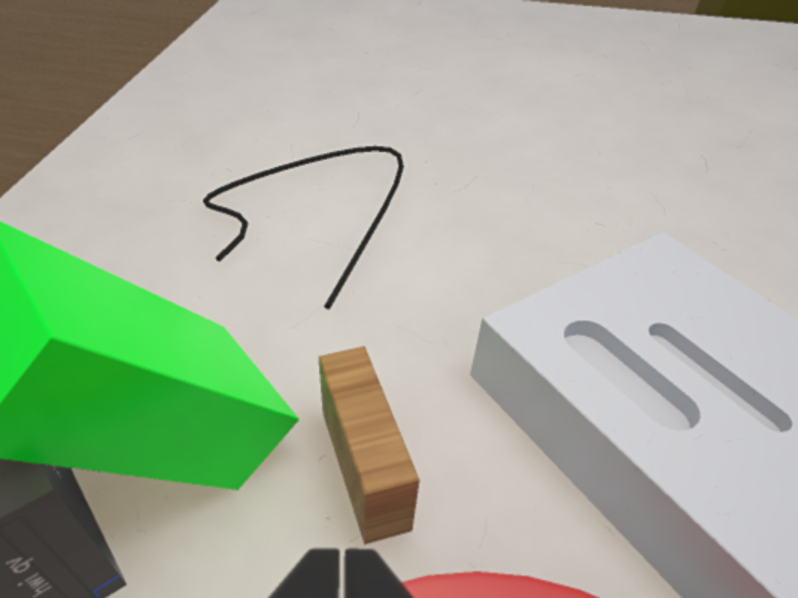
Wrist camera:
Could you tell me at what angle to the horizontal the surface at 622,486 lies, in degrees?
90
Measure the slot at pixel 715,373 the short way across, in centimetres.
1.3
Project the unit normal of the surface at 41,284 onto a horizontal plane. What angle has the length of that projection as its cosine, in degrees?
36
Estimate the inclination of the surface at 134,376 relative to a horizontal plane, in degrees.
90
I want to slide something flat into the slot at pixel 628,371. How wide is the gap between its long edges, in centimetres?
2.1
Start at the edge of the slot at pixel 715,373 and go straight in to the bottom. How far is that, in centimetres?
0.8
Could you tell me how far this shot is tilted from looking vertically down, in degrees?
47
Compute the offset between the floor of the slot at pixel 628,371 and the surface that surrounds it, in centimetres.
1.0
